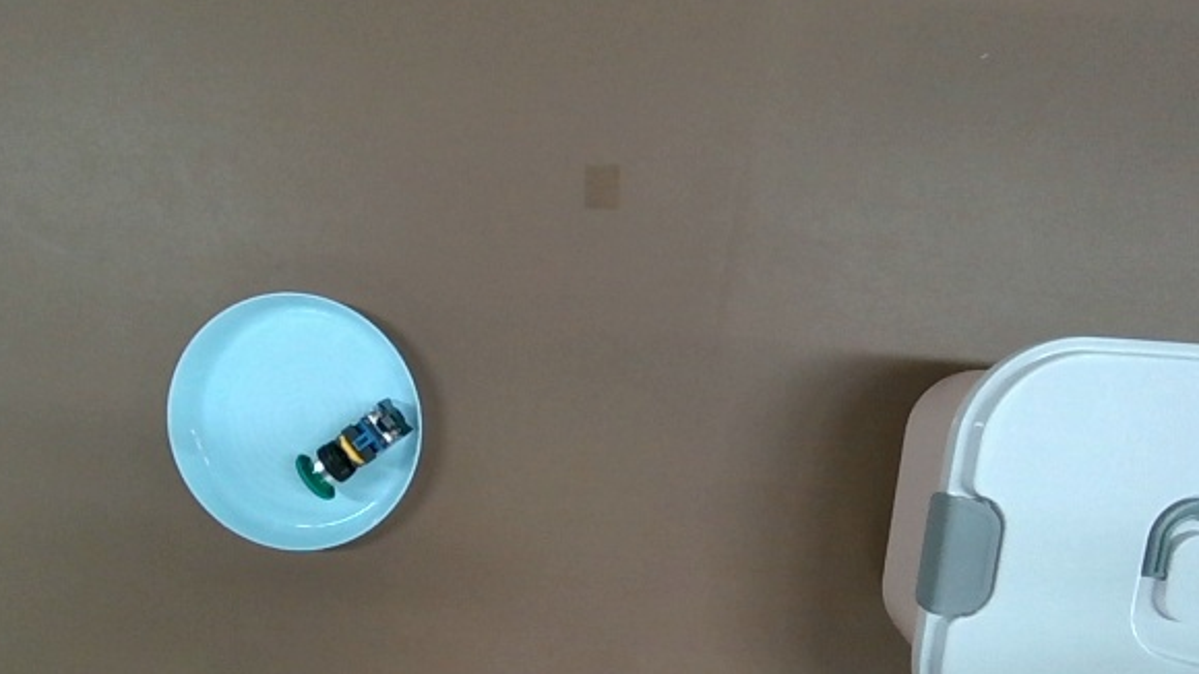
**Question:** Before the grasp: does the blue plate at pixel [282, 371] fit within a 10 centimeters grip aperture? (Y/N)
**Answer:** N

